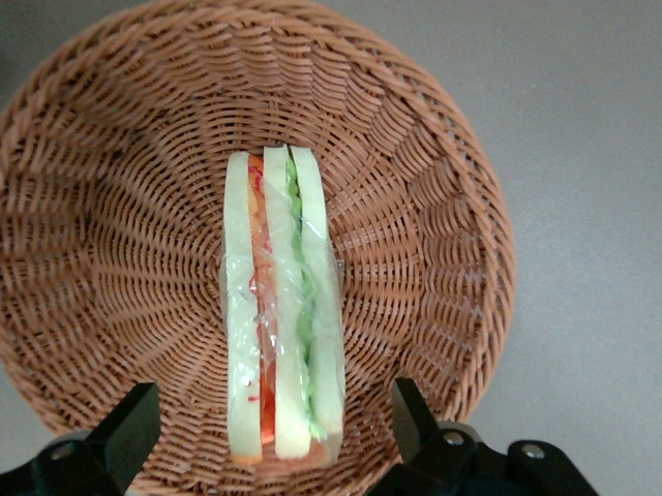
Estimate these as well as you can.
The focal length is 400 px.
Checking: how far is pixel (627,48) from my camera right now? 23.1 cm
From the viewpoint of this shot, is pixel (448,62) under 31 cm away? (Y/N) Y
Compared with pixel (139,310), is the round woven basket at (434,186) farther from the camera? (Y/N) N
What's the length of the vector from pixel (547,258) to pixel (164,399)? 27.2 cm
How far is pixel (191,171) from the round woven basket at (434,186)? 14.3 cm
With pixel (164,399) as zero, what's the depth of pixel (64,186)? -4.0 cm
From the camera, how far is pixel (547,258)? 25.9 cm
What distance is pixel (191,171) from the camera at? 24.1 cm
